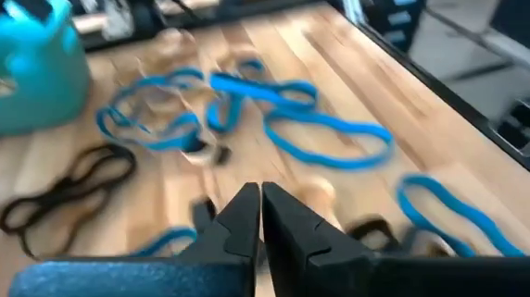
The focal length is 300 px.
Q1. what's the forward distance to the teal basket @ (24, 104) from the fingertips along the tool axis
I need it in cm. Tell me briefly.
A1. About 27.9 cm along the axis.

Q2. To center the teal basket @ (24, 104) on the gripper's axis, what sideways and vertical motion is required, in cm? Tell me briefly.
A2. Go 28.2 cm to the left and 2.5 cm down.

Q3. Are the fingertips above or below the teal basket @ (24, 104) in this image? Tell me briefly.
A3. The fingertips appear below the teal basket @ (24, 104) in the image.

